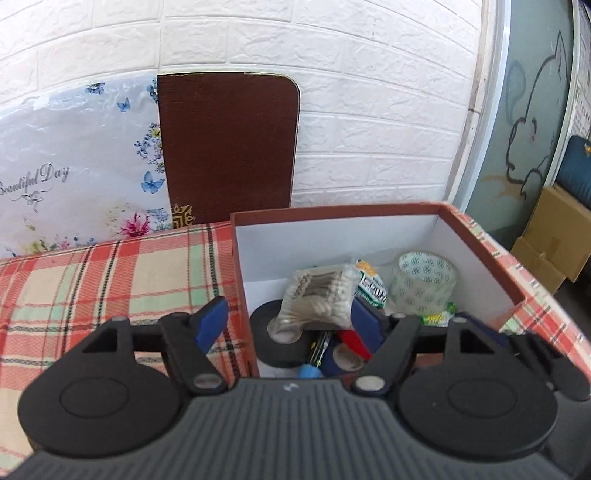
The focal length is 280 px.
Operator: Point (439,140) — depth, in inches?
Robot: 21.6 inches
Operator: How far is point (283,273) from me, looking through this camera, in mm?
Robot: 336 millimeters
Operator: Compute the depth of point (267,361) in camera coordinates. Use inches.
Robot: 9.5 inches
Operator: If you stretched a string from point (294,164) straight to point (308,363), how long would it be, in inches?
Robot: 13.0 inches
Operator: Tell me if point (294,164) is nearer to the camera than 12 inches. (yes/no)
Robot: no
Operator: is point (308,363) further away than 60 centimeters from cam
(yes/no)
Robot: no
